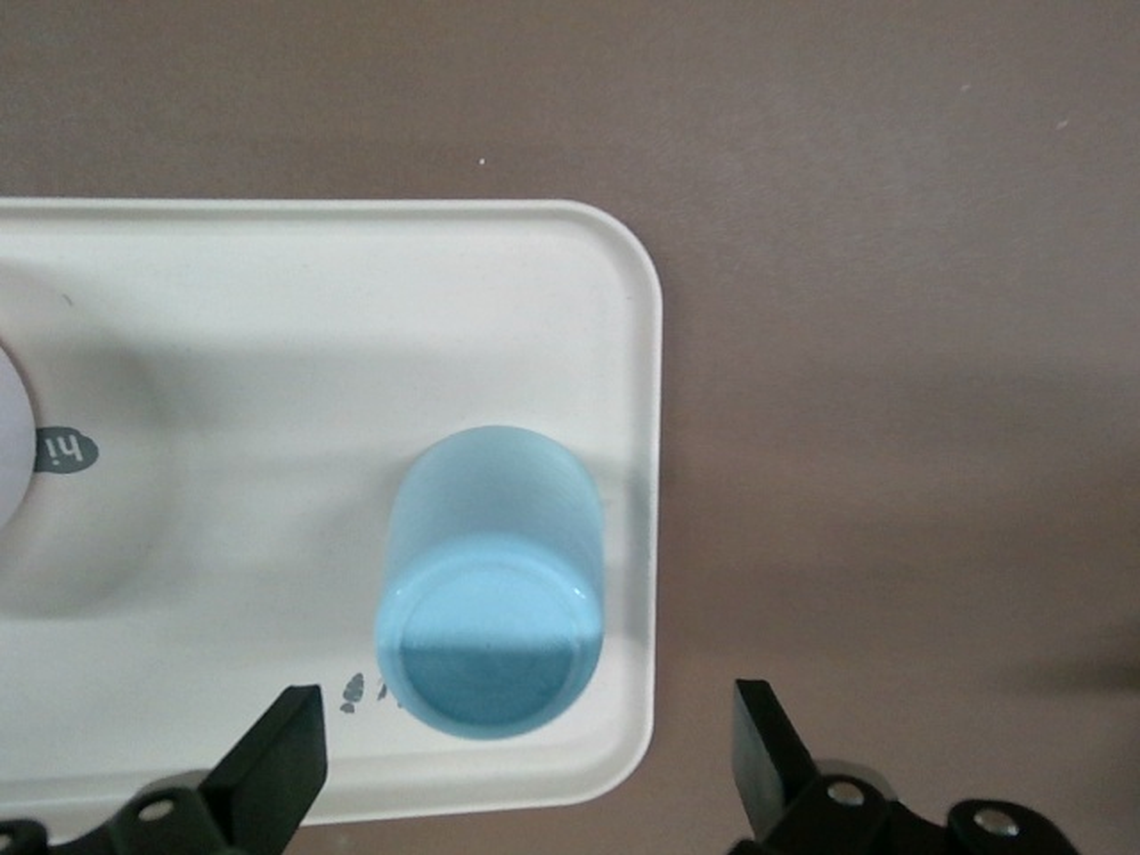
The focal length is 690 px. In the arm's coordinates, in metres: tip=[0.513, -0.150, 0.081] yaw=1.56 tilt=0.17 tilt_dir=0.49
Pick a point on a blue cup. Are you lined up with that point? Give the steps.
Blue cup: at (490, 608)
Spot straight below the gripper: (532, 696)
Gap right in the image ~ -0.008 m
Gap up in the image ~ 0.025 m
Image right, in the arm's axes = (cos(yaw), sin(yaw)) = (cos(1.56), sin(1.56)) = (0.011, 1.000)
Image up, in the arm's axes = (-sin(yaw), cos(yaw)) = (-1.000, 0.011)
Move = gap right * image right + gap up * image up = -0.008 * (0.011, 1.000) + 0.025 * (-1.000, 0.011) = (-0.025, -0.008) m
New position = tip + move = (0.513, -0.150) + (-0.025, -0.008) = (0.488, -0.158) m
Length of the move = sqrt((-0.025)**2 + (-0.008)**2) = 0.026 m
Lined up (within 0.02 m)? 0.026 >= 0.02, so no
